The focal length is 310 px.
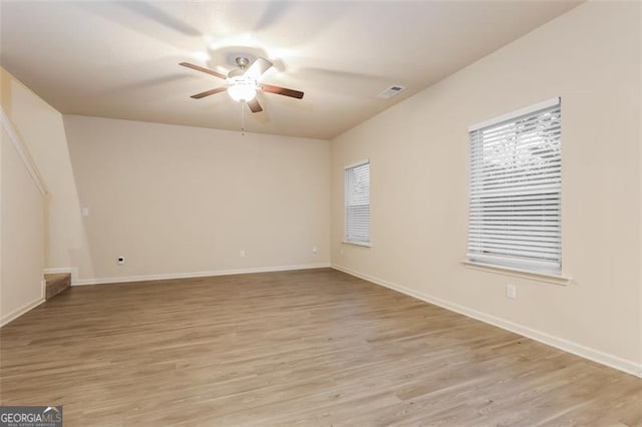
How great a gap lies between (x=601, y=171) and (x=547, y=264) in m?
0.84

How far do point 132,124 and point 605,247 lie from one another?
254 inches

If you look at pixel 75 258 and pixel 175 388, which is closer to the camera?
pixel 175 388

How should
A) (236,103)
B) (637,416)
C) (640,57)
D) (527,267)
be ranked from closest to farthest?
(637,416) → (640,57) → (527,267) → (236,103)

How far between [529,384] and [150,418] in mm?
2297

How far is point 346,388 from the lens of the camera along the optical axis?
1.95 metres

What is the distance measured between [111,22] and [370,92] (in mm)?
2853

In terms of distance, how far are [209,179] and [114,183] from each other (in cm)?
153

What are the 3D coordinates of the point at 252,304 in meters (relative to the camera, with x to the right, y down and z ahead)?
(-0.87, 1.15, 3.89)

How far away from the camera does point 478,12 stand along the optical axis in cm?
246

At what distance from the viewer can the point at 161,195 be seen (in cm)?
551

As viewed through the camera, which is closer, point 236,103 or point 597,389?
point 597,389

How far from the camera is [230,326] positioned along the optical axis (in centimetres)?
311

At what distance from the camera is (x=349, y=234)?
6.07 m

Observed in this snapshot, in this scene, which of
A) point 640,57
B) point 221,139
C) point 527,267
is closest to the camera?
point 640,57

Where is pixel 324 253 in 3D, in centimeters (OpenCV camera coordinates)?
(8, 87, 671)

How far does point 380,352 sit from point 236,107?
3929 mm

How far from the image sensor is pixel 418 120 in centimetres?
411

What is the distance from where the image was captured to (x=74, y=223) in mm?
5039

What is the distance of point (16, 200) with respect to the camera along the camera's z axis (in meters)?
3.55

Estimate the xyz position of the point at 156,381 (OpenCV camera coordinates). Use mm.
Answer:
(-1096, 1123, 2045)

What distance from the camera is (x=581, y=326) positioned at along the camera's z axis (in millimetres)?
2395
